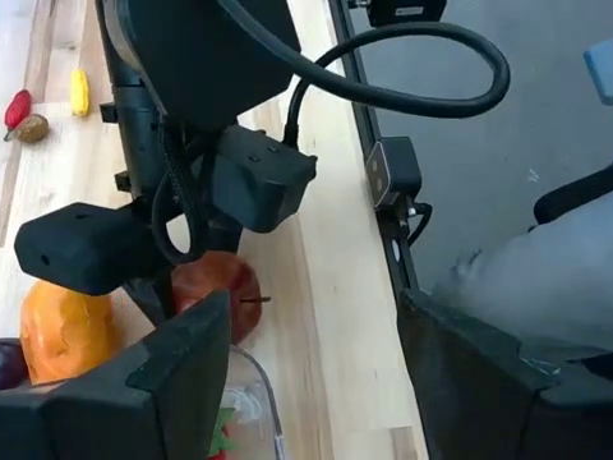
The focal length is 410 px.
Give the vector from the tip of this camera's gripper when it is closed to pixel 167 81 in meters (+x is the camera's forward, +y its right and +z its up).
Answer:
(0.028, -0.050, 0.071)

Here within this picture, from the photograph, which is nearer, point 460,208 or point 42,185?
point 42,185

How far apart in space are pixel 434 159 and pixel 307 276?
3.645 feet

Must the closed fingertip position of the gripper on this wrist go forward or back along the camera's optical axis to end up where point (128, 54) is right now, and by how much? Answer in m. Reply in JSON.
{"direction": "forward", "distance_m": 0.029}

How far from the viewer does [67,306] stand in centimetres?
25.4

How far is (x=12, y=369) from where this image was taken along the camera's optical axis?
0.866ft

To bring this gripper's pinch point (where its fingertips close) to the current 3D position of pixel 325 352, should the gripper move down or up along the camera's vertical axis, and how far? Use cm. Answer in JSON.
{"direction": "down", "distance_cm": 7.1}

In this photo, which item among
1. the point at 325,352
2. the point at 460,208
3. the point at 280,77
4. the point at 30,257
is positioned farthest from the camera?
the point at 460,208

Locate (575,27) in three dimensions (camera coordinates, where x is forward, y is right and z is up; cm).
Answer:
(160.3, 99.7, 75.3)

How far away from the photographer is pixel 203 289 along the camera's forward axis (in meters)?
0.269

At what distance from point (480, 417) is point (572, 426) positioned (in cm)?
2.1

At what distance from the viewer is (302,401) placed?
294 mm

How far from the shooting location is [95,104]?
0.397 meters

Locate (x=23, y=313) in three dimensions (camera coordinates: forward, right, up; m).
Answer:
(0.258, -0.187, -0.055)

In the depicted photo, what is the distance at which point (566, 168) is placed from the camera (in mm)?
1342

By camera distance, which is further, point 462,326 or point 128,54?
point 128,54

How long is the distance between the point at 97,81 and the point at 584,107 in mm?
1562

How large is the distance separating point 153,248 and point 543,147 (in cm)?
145.5

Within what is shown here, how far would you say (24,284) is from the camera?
319mm

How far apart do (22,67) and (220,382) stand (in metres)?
0.475

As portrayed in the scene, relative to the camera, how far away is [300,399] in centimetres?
29.4

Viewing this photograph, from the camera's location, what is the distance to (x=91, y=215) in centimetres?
20.2

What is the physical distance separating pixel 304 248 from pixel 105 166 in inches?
7.83

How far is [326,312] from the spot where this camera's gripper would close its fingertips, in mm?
216

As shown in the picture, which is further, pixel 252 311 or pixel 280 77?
pixel 252 311

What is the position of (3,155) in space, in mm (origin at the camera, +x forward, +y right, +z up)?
(369, -286, 71)

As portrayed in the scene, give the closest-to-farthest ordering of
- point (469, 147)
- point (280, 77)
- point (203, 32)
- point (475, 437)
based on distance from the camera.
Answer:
point (475, 437), point (203, 32), point (280, 77), point (469, 147)
